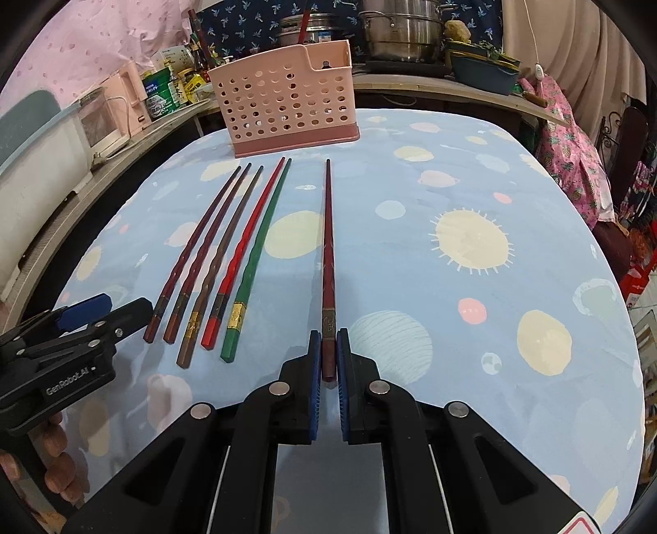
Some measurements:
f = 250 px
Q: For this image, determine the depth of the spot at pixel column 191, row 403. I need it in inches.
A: It's 4.8 in away.
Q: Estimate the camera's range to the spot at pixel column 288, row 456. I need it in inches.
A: Close to 4.0 in.
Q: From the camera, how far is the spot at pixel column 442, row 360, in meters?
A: Looks like 0.122 m.
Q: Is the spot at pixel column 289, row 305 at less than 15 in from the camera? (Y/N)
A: Y.
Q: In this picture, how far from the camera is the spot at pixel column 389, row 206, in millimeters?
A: Around 204 mm.
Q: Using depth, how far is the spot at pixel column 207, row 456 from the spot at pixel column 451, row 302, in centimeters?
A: Somewhere around 14.5 cm.
